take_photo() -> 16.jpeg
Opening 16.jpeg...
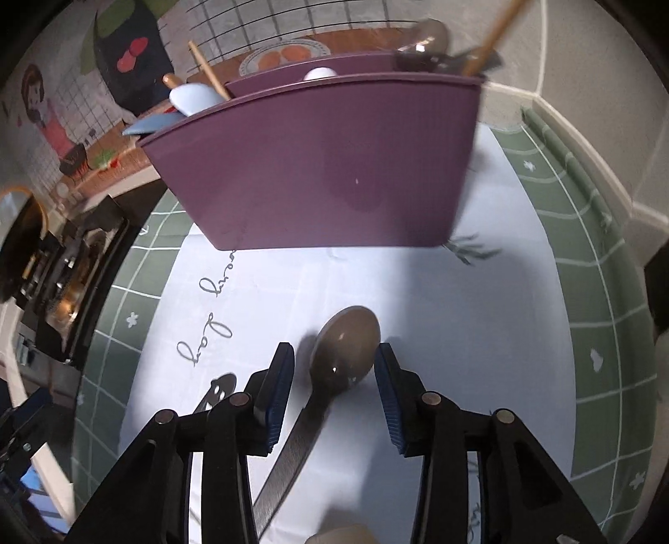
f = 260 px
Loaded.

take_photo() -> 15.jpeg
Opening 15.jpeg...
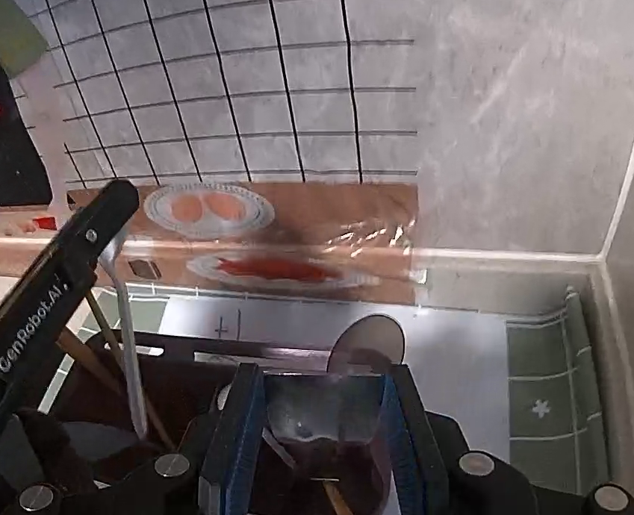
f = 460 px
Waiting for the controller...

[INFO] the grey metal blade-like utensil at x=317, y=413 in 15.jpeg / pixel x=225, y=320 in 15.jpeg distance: 0.272 m.
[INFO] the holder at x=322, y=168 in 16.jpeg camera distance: 0.113 m.
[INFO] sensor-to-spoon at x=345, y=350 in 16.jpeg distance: 0.128 m.
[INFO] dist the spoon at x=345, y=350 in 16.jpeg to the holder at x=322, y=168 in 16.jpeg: 0.091 m.
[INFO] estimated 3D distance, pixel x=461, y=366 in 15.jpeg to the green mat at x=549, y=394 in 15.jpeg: 0.072 m.
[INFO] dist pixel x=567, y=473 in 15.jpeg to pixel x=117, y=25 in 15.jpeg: 0.419 m.
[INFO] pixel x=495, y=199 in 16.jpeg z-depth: 0.165 m.
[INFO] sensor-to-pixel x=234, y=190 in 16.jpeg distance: 0.130 m.
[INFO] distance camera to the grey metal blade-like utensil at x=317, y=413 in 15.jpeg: 0.129 m.
